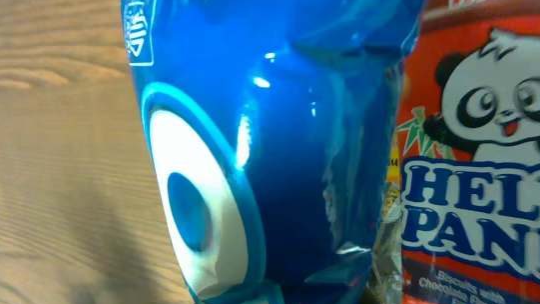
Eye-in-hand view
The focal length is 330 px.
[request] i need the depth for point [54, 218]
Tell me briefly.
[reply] In this image, the depth of point [54, 218] is roughly 33.4 centimetres.
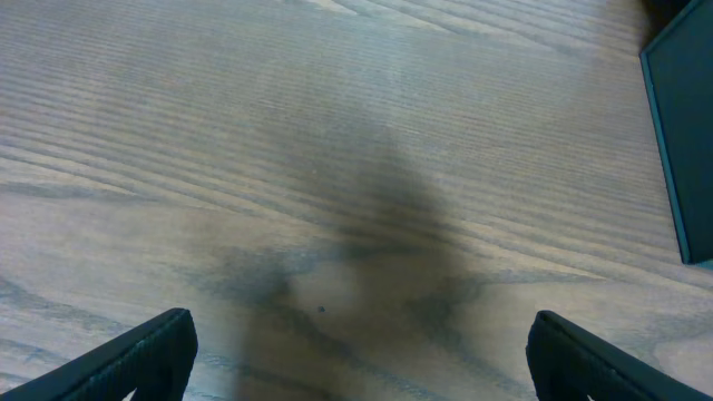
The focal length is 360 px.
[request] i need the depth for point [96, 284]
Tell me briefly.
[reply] In this image, the depth of point [96, 284] is roughly 18.1 centimetres.
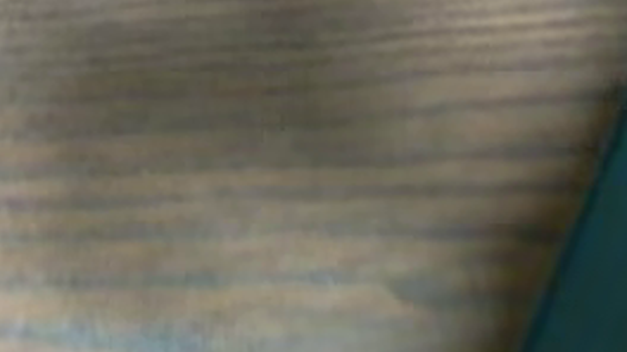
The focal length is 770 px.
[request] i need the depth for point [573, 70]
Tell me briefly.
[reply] In this image, the depth of point [573, 70] is roughly 26.2 centimetres.
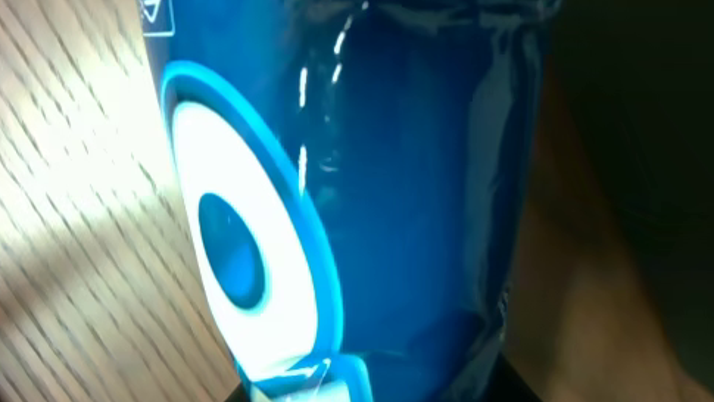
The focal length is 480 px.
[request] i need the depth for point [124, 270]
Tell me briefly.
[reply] In this image, the depth of point [124, 270] is roughly 15.8 centimetres.
